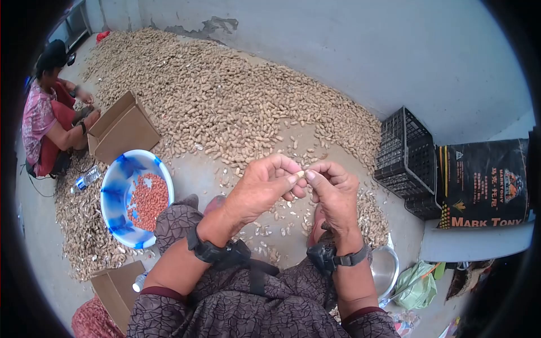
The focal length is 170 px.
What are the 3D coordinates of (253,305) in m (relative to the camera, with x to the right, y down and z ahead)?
(-0.039, 0.229, 0.225)

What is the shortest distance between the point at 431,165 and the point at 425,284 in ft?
2.274

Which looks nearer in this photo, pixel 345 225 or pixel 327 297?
pixel 345 225

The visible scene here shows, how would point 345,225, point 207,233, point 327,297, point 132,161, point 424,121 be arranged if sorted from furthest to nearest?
point 424,121 → point 132,161 → point 327,297 → point 345,225 → point 207,233

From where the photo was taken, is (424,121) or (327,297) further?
(424,121)

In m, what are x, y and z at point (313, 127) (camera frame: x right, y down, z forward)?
(0.187, -0.214, 0.852)

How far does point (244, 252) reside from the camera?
0.792 ft

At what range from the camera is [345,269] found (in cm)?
24.8

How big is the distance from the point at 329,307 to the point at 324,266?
6.74 inches

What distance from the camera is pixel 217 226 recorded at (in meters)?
0.198

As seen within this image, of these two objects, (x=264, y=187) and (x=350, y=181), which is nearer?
(x=264, y=187)

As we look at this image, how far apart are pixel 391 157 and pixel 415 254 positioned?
673 millimetres

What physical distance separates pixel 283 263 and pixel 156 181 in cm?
62.6

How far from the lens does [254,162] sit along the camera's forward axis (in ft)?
0.765

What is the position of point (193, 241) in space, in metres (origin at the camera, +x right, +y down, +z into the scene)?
(-0.106, 0.091, 0.190)

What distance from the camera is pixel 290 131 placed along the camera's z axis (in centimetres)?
81.9

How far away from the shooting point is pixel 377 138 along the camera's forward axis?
0.909 meters

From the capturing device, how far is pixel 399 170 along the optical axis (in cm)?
68.4

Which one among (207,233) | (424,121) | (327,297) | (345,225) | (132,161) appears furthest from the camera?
(424,121)

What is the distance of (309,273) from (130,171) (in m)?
0.755

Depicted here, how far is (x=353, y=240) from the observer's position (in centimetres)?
23.5

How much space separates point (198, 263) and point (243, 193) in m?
0.123

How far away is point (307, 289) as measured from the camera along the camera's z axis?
1.093 feet
